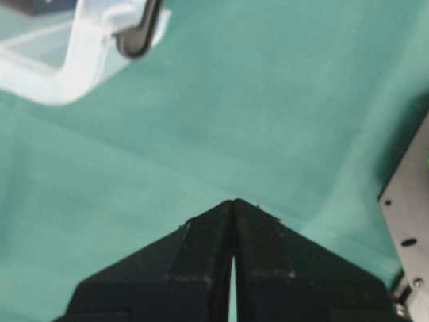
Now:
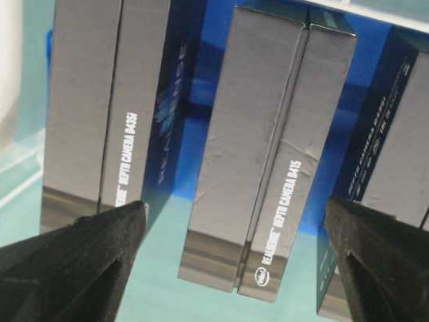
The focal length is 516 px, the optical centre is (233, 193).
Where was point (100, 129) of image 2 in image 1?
out of view
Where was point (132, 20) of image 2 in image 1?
out of view
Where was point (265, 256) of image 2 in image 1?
out of view
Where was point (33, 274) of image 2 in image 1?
on the gripper
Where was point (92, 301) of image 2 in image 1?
on the gripper
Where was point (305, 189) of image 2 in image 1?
out of view
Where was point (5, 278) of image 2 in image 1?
on the gripper
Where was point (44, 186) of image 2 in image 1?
out of view
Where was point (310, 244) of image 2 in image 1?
out of view
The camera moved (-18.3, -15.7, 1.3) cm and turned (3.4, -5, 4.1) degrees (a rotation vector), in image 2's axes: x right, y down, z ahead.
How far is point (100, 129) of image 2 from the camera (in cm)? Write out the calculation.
In image 1: out of view, so can't triangulate
Depth ≈ 24.9 cm
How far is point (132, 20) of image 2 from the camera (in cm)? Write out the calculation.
In image 1: out of view, so can't triangulate
Depth ≈ 22.7 cm
